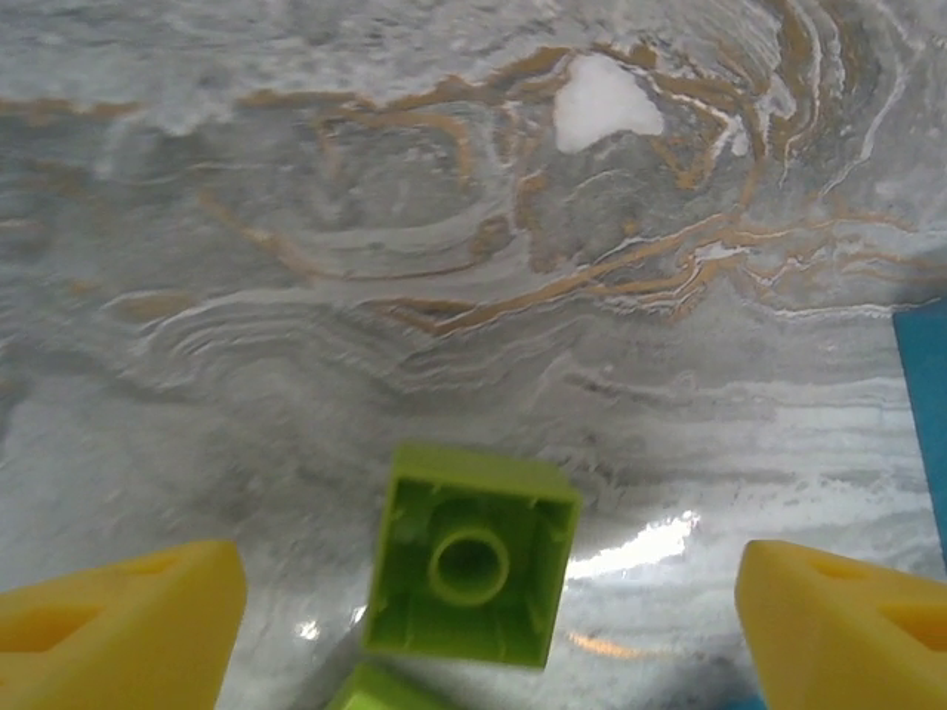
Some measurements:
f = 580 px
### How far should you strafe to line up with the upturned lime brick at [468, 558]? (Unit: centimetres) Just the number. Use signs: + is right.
-0.4

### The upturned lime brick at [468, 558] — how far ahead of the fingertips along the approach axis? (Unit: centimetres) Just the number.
0.9

